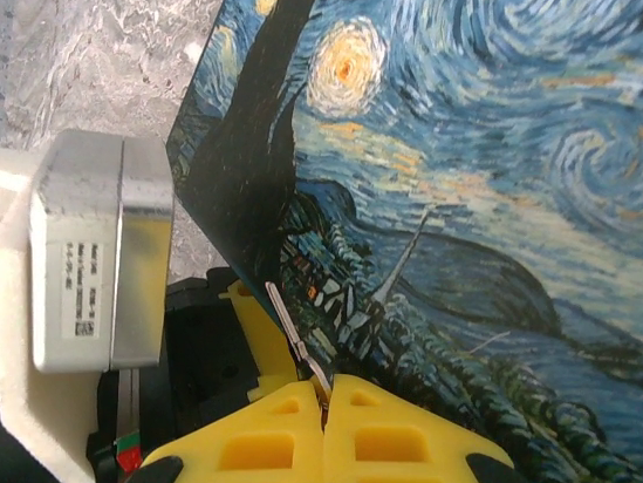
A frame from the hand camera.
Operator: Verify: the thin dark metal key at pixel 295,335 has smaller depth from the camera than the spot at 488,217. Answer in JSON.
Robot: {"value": false}
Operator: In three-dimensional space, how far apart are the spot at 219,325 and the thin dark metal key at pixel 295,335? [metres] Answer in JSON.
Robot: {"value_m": 0.035}
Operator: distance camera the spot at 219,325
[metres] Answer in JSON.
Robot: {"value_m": 0.137}
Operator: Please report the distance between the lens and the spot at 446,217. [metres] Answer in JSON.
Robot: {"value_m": 0.087}
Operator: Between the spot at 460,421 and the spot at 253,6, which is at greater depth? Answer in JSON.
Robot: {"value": "spot at 253,6"}
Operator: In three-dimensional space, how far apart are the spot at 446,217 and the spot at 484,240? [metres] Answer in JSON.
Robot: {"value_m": 0.009}
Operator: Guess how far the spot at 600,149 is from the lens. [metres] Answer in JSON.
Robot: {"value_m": 0.070}
